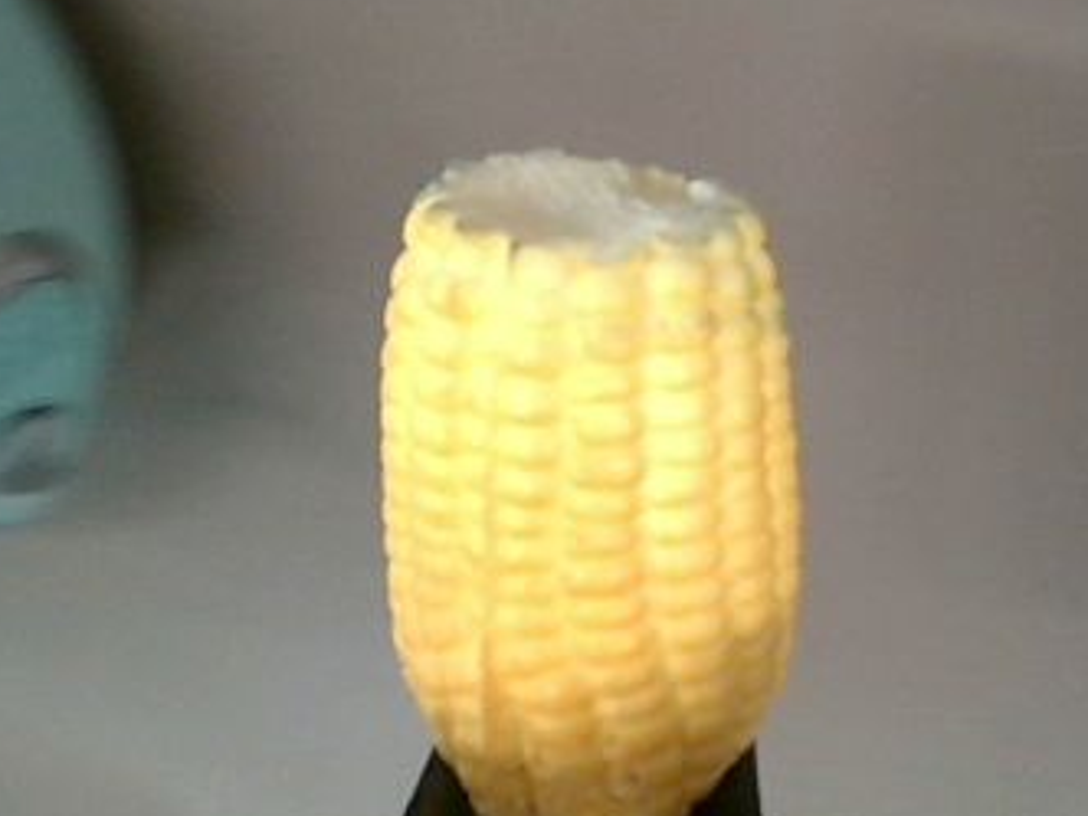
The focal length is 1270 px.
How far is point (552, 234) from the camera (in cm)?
12.5
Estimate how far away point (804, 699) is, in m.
0.440
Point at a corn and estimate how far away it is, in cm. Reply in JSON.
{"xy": [591, 444], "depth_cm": 12.3}
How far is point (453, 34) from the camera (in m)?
0.345
